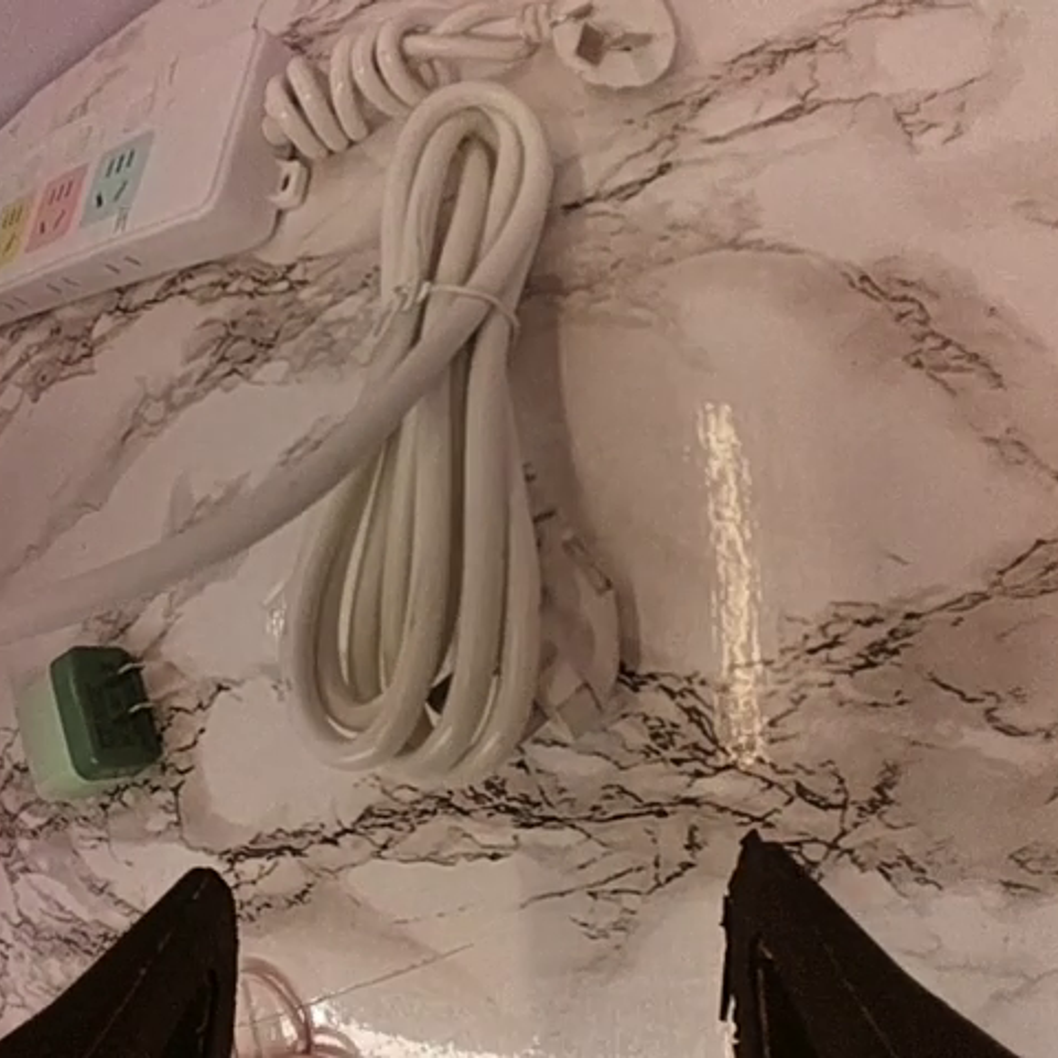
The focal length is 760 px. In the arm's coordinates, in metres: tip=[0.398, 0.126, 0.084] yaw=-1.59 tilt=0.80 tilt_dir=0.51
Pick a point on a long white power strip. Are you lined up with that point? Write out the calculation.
Long white power strip: at (157, 186)
Where the gripper would land if it went straight down: (618, 821)
Offset right in the image ≈ -0.130 m
Offset up in the image ≈ 0.190 m
Image right, in the arm's axes = (cos(yaw), sin(yaw)) = (cos(-1.59), sin(-1.59)) = (-0.019, -1.000)
Image up, in the arm's axes = (-sin(yaw), cos(yaw)) = (1.000, -0.019)
Move = offset right · image right + offset up · image up = -0.130 · (-0.019, -1.000) + 0.190 · (1.000, -0.019) = (0.192, 0.126) m
New position = tip + move = (0.398, 0.126) + (0.192, 0.126) = (0.590, 0.252) m
Length of the move = √(0.192² + 0.126²) = 0.230 m
Lined up (within 0.02 m)? 0.230 ≥ 0.02, so no
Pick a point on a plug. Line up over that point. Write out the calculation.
Plug: at (618, 42)
Where the gripper would land if it went straight down: (618, 821)
Offset right in the image ≈ 0.022 m
Offset up in the image ≈ 0.185 m
Image right, in the arm's axes = (cos(yaw), sin(yaw)) = (cos(-1.59), sin(-1.59)) = (-0.019, -1.000)
Image up, in the arm's axes = (-sin(yaw), cos(yaw)) = (1.000, -0.019)
Move = offset right · image right + offset up · image up = 0.022 · (-0.019, -1.000) + 0.185 · (1.000, -0.019) = (0.185, -0.026) m
New position = tip + move = (0.398, 0.126) + (0.185, -0.026) = (0.583, 0.100) m
Length of the move = √(0.185² + (-0.026)²) = 0.187 m
Already lined up (within 0.02 m)? 0.187 ≥ 0.02, so no
